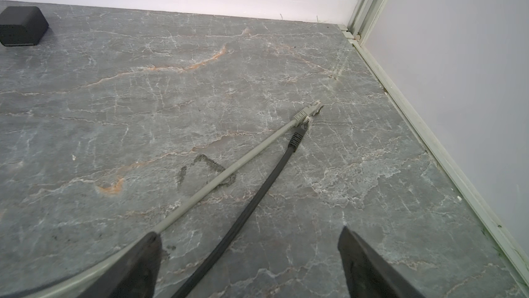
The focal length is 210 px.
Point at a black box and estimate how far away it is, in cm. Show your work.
Location: (20, 25)
Edges: (18, 6), (18, 45)
Span in pixels = 45 - 6 = 39 px
Actual span ≈ 5.0 cm
Distance from the camera = focal length × actual span / span in pixels = 210 × 5.0 / 39 = 26.9 cm
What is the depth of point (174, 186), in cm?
17.4
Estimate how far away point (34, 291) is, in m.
0.126
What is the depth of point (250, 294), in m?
0.135
